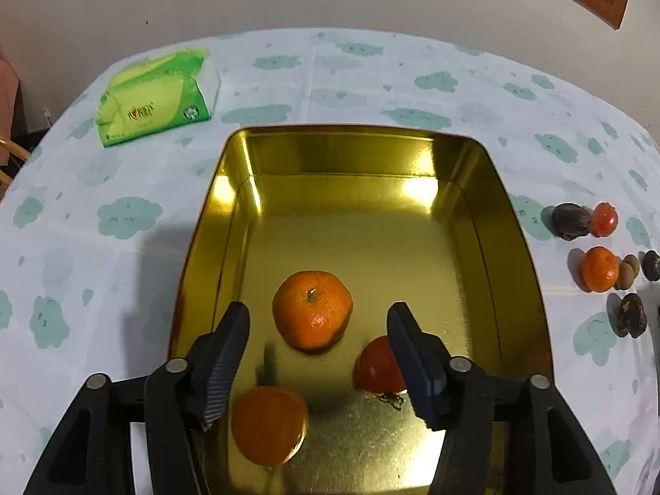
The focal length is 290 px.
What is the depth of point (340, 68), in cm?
31.9
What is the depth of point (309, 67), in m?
0.321
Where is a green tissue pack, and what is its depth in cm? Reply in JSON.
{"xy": [158, 94], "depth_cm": 22.4}
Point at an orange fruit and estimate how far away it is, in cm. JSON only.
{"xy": [310, 303], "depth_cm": 13.5}
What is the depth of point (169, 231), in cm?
19.6
